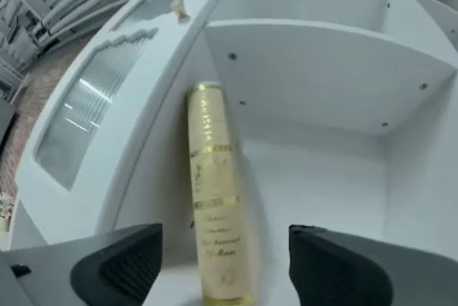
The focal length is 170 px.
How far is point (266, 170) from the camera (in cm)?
34.9
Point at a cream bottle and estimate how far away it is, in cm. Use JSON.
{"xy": [216, 198], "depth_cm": 14.0}
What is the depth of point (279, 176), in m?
0.339
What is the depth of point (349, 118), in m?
0.296
